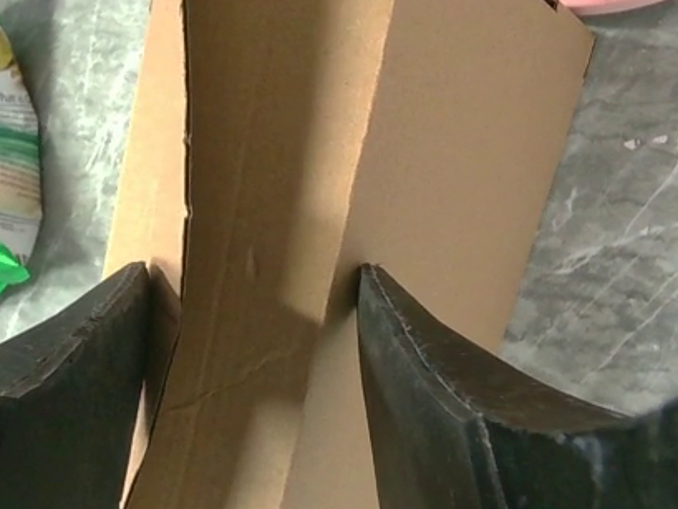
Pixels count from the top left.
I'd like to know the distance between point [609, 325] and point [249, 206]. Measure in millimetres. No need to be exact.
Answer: 199 millimetres.
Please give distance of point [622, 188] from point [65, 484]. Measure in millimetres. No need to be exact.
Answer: 250 millimetres.
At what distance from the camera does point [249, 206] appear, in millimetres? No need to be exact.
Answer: 140 millimetres.
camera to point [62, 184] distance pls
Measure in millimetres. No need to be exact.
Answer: 502 millimetres.
